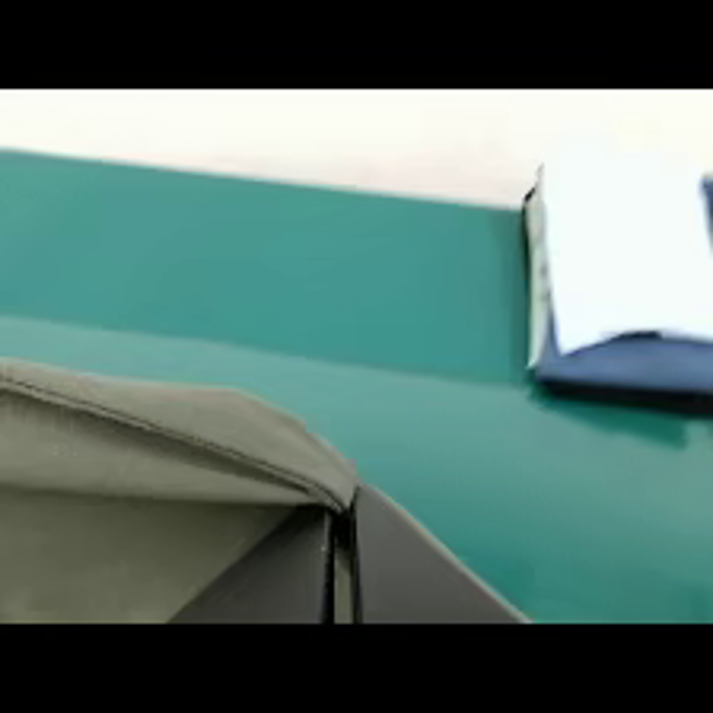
[request] distance from camera to pixel (310, 603) (cm)? Answer in a sentence.
[reply] The depth of pixel (310, 603) is 10.9cm.
